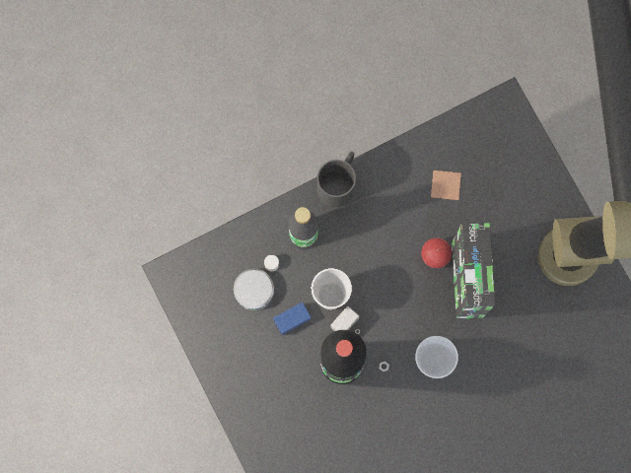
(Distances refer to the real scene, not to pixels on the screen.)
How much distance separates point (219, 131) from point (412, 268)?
921 millimetres

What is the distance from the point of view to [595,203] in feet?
11.947

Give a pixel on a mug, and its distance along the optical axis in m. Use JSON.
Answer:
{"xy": [336, 181], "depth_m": 2.991}

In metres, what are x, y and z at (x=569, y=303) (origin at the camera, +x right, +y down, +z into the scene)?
(0.536, 0.140, 2.946)

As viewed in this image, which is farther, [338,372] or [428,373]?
[428,373]

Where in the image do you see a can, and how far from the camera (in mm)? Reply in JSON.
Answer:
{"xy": [253, 289], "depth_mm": 2918}

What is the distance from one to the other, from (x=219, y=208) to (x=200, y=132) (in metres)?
0.211

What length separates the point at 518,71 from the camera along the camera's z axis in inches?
145.97

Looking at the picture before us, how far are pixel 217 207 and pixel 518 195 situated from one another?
951mm

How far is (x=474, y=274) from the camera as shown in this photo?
2743 millimetres

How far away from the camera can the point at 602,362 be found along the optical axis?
2.923 metres

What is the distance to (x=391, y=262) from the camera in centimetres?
296.3

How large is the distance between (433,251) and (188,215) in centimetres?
93.5

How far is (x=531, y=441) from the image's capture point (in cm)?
289.3

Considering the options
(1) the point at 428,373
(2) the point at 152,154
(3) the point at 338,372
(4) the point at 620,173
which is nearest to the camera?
(4) the point at 620,173

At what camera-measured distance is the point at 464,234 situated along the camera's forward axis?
2758 mm

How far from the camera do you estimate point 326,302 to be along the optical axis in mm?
2944

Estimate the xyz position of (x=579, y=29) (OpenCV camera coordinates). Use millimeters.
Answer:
(704, -554, 3729)

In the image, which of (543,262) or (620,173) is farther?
(543,262)
